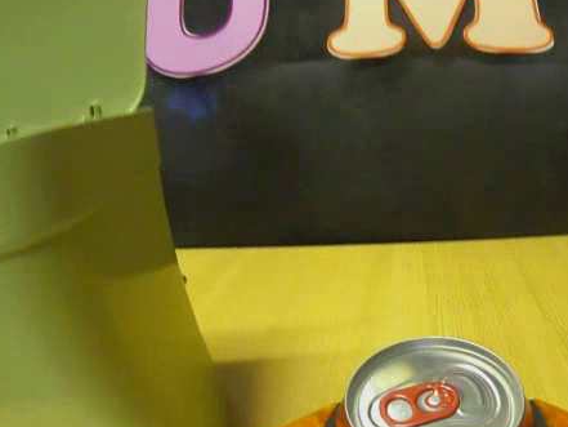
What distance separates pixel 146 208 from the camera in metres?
0.27

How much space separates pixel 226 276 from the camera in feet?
2.07

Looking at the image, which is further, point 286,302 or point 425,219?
point 425,219

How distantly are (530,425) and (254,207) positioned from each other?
649mm

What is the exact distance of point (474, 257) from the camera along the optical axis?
54.7 cm

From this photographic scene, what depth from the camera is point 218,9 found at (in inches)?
24.35

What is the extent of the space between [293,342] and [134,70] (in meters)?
0.34

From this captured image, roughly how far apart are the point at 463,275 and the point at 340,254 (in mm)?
200

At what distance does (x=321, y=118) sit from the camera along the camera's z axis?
2.086 ft

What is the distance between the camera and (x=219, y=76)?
0.66 m

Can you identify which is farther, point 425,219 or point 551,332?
point 425,219

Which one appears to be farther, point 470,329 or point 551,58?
point 551,58

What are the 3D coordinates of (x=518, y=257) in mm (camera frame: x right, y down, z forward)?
(334, 72, 519)

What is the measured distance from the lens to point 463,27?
520mm

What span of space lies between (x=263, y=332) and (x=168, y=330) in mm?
213

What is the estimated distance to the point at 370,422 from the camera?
0.11m

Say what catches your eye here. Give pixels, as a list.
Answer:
- lid-up bin (43, 314)

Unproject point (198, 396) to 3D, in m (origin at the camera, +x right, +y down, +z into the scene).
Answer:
(-0.077, 0.152, 0.286)
